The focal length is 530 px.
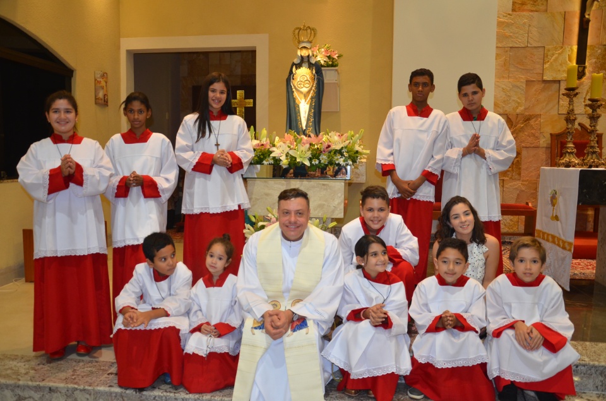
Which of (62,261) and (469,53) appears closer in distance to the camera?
(62,261)

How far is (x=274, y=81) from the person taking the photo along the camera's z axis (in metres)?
8.26

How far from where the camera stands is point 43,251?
3752mm

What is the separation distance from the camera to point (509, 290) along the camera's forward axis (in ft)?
11.0

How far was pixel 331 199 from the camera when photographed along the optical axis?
4758 mm

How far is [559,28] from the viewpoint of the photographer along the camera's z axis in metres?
8.03

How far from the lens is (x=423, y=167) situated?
14.8ft

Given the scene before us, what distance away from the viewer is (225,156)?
14.1 ft

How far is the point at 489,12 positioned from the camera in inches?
288

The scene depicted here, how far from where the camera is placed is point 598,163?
5.04 metres

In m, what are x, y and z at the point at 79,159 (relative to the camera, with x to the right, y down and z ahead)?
(-1.61, -0.30, 3.85)

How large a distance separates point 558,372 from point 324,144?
2579 millimetres

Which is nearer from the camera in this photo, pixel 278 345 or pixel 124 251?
pixel 278 345

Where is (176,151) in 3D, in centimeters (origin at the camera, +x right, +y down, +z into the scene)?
(-105, -40, 442)

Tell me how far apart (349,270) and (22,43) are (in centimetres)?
507

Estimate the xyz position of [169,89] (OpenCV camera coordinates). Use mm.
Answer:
(-2620, -2180, 10484)

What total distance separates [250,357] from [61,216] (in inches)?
68.5

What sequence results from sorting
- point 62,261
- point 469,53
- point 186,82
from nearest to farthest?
point 62,261
point 469,53
point 186,82

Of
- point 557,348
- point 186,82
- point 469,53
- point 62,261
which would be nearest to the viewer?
point 557,348

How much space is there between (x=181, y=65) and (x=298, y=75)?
540 centimetres

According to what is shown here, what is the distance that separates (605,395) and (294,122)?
409cm

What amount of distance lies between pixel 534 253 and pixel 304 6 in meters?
5.94
